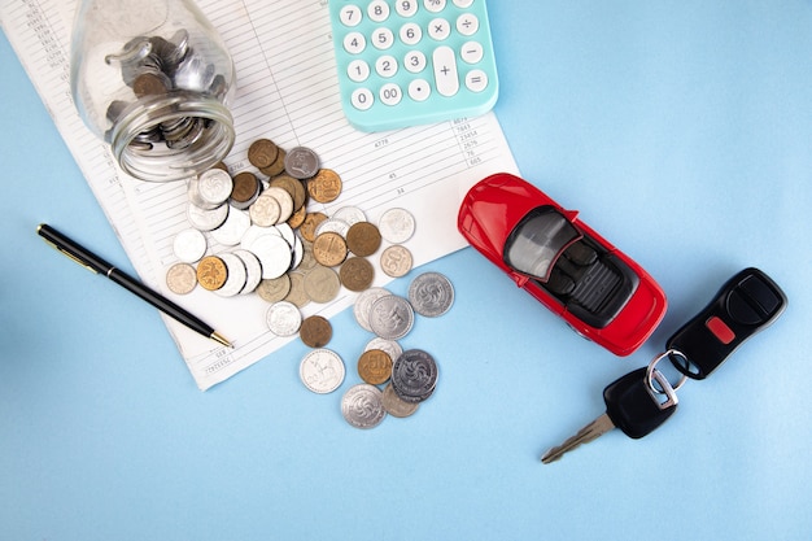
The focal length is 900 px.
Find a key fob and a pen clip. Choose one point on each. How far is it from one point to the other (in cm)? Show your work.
Key fob: at (727, 323), depth ≈ 46.7 cm
Pen clip: at (70, 256), depth ≈ 50.4 cm
Offset in the image plane ≈ 35.8 cm
Depth offset = 50.4 - 46.7 = 3.7 cm
Distance = √(offset in the image plane² + depth offset²) = √(35.8² + 3.7²) = 36.0 cm
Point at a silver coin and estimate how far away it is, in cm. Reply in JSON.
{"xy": [414, 375], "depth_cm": 48.4}
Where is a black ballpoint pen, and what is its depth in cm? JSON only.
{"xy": [125, 280], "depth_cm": 49.6}
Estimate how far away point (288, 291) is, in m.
0.494
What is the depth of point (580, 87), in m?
0.498
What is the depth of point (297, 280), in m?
0.496
